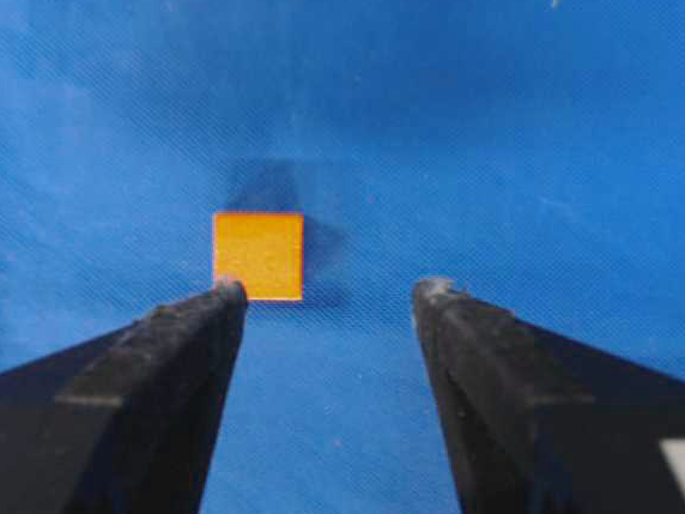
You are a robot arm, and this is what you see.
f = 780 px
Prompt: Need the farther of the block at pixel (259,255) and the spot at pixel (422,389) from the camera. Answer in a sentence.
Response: Of the block at pixel (259,255) and the spot at pixel (422,389), the camera is farther from the spot at pixel (422,389).

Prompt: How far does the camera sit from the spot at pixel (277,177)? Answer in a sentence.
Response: The picture puts the spot at pixel (277,177) at a depth of 24.8 cm.

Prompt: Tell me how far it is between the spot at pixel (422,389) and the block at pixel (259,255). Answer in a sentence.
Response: As the crow flies, the spot at pixel (422,389) to the block at pixel (259,255) is 7.4 cm.

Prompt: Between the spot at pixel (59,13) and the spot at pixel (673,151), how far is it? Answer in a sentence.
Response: As the crow flies, the spot at pixel (673,151) to the spot at pixel (59,13) is 20.1 cm.

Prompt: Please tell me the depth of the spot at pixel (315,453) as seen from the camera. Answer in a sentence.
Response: In this image, the depth of the spot at pixel (315,453) is roughly 25.3 cm.

